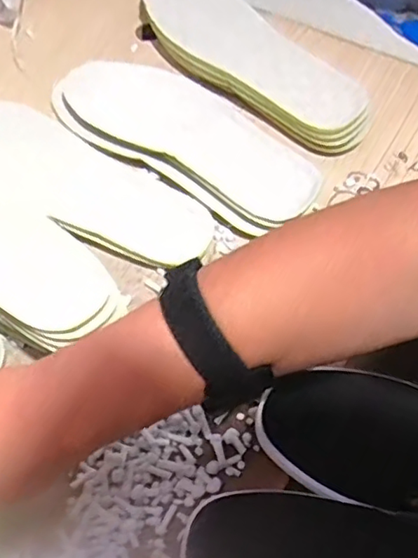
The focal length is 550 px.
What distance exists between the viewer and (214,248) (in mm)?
481

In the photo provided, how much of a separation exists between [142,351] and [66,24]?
54.9cm

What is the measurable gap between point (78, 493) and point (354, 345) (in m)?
0.217

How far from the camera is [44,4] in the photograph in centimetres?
71.6

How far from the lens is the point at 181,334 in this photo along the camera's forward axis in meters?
0.271

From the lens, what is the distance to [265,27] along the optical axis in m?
0.595

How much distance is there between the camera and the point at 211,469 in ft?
1.204

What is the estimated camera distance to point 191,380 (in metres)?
0.270

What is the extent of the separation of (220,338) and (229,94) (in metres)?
0.364

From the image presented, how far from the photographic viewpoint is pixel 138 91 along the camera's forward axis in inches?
22.74

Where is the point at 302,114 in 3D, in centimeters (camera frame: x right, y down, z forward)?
(8.7, -13.7, 52.8)

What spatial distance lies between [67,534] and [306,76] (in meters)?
0.434

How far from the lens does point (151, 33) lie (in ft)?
2.125

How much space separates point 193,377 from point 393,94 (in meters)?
0.431

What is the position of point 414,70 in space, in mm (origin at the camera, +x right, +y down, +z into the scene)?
(213, -203, 599)

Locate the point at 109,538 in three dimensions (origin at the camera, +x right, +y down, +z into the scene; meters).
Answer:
(-0.065, 0.168, 0.343)

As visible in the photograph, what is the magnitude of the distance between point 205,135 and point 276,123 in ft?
0.214

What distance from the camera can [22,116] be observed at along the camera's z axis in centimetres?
56.3
